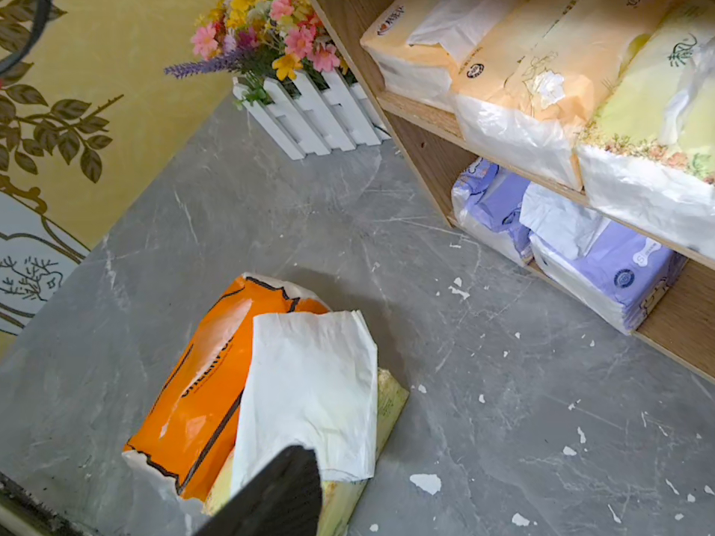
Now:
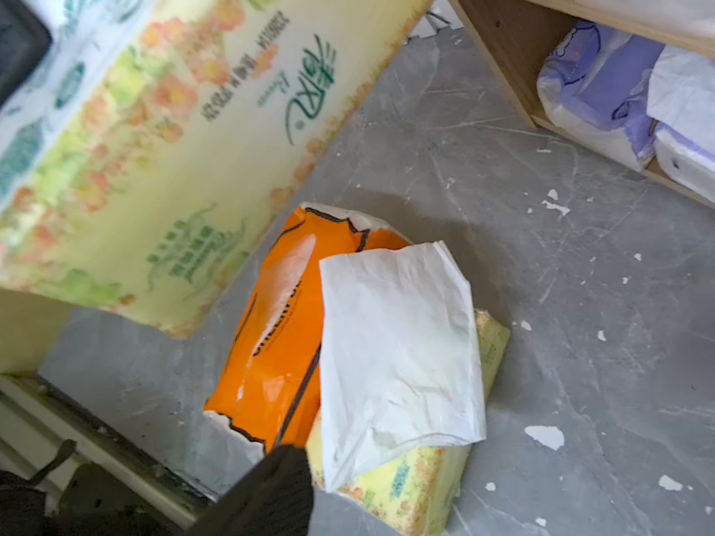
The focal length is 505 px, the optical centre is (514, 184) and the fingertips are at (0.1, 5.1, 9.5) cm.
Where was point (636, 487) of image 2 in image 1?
[494, 524]
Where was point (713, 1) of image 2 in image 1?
[531, 154]
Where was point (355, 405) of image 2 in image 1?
[266, 440]
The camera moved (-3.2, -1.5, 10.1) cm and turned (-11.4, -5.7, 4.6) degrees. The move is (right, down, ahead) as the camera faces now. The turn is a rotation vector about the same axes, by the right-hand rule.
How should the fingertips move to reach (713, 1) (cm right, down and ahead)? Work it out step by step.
Match in image 1: (531, 154)
Lens distortion: small
Corrected for the turn = (531, 154) rotated by (11.4, 5.7, -4.6) degrees = (576, 46)
Disparity in x = 576 - 713 = -137 px
Pixels from centre = 576 - 514 = 62 px
Depth = (focal length × move right - pixels from centre × move ahead) / disparity = (505 × (-3.2) - 62 × 10.1) / (-137) = (-1616 - 626.2) / (-137) = -2242.2 / (-137) = 16.4 cm
Right of the camera ≈ 6.5 cm
Down from the camera ≈ -5.5 cm
Offset = (right, down, depth) - fingertips = (6.5, -5.5, 16.4) - (0.1, 5.1, 9.5) = (6.4, -10.6, 6.9) cm
Between the fingers? no
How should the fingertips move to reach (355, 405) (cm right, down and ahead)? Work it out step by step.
Match in image 1: (266, 440)
Lens distortion: small
Corrected for the turn = (266, 440) rotated by (11.4, 5.7, -4.6) degrees = (356, 331)
Disparity in y = 331 - 405 = -74 px
Pixels from centre = 331 - 184 = 147 px
Depth = (focal length × move down - pixels from centre × move ahead) / disparity = (505 × (-1.5) - 147 × 10.1) / (-74) = (-757.5 - 1484.7) / (-74) = -2242.2 / (-74) = 30.3 cm
Right of the camera ≈ -9.6 cm
Down from the camera ≈ 12.4 cm
Offset = (right, down, depth) - fingertips = (-9.6, 12.4, 30.3) - (0.1, 5.1, 9.5) = (-9.7, 7.3, 20.8) cm
Between the fingers? no
